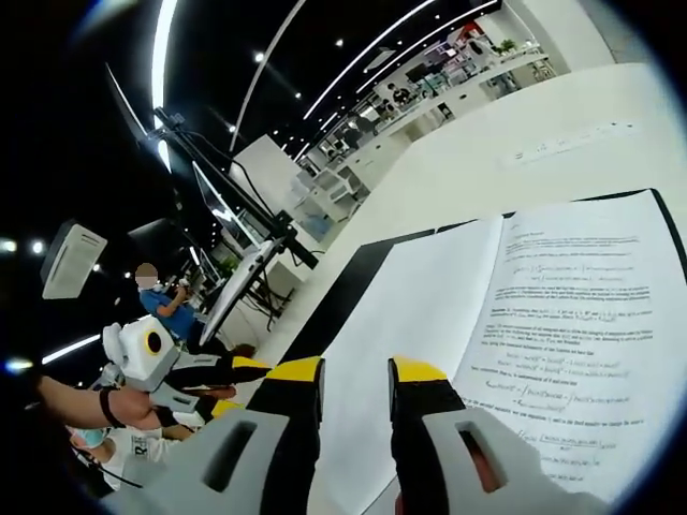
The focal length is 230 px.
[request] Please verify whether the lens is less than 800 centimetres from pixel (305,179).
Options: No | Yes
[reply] Yes
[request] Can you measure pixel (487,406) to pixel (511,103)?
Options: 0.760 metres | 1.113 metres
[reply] 0.760 metres
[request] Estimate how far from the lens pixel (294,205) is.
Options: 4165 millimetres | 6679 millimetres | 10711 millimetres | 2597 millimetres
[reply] 4165 millimetres
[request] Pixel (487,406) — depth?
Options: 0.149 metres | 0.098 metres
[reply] 0.098 metres
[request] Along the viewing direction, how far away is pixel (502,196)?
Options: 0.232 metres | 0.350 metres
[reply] 0.232 metres
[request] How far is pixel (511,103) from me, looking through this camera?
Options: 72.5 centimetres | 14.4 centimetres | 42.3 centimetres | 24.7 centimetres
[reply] 42.3 centimetres
